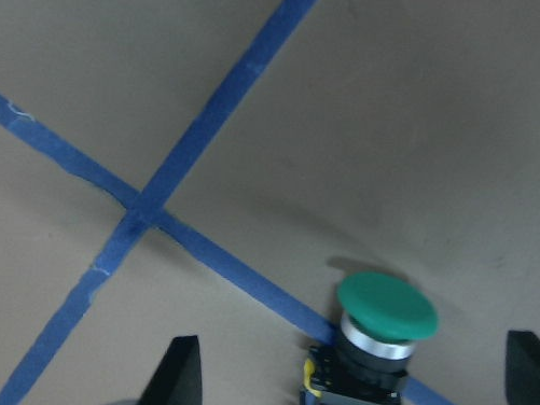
Do I correct left or right to get aligned with the green button?
Right.
How far does the arm still need to advance before the fingertips are even with the green button? No need to be exact.
3 centimetres.
